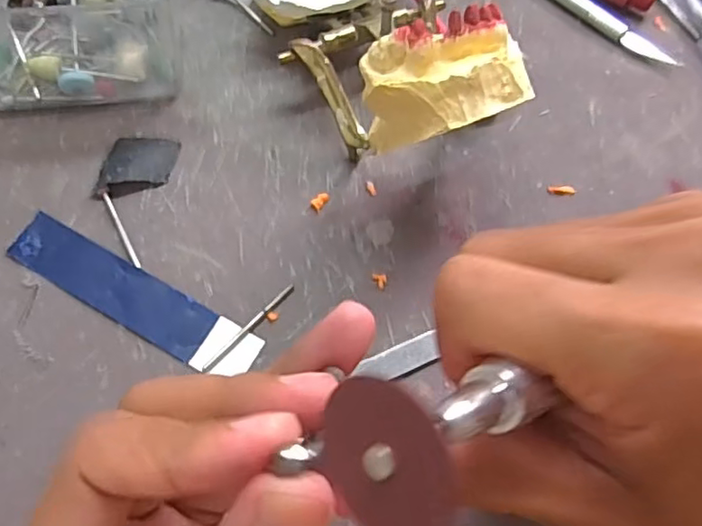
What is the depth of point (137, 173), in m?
0.242
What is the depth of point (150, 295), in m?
0.226
